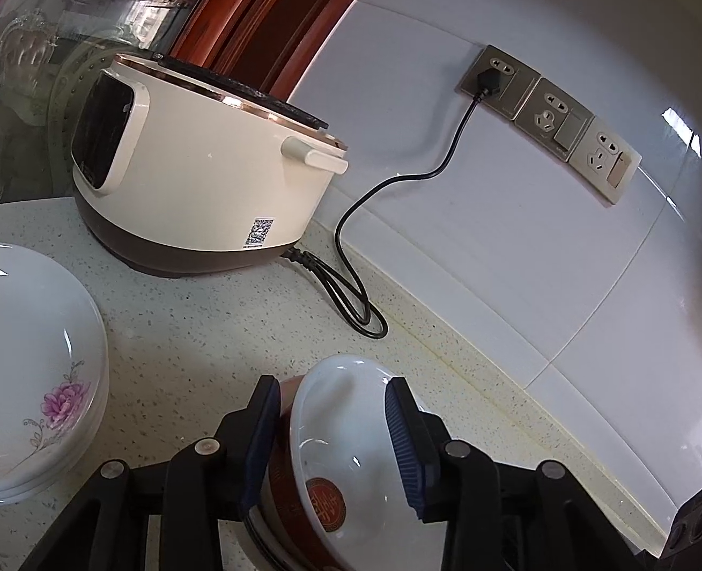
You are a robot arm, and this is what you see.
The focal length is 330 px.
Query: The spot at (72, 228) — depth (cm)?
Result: about 22.6 centimeters
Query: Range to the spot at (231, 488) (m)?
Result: about 0.063 meters
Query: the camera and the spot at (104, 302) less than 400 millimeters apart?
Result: yes
